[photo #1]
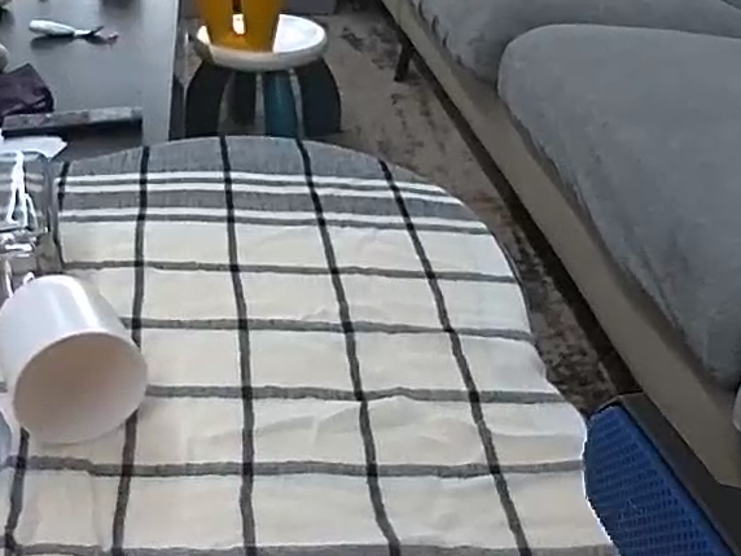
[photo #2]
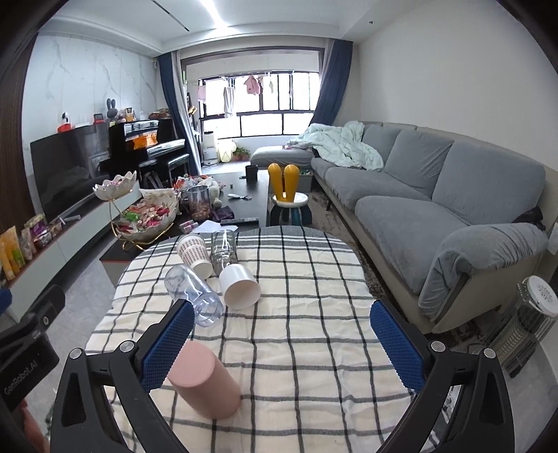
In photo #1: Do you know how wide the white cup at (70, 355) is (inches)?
about 2.4 inches

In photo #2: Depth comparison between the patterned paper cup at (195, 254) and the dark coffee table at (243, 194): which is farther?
the dark coffee table

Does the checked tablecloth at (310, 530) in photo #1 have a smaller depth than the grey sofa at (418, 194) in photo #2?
yes

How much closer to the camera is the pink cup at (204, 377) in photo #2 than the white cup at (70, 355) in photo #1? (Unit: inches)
7.6 inches

